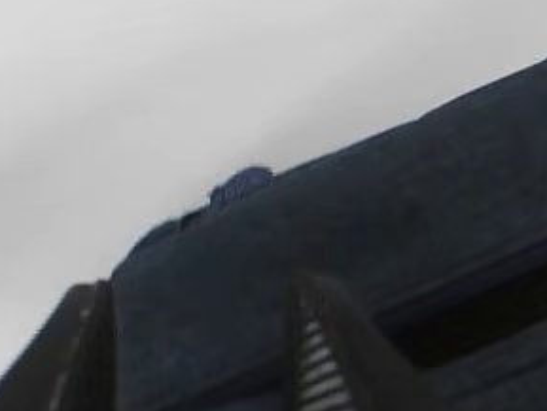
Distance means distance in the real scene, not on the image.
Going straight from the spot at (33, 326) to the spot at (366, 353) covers 15.4 inches.
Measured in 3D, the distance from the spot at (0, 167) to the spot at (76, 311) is 18.3 inches.
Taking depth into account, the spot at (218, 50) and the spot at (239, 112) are 2.5 inches apart.
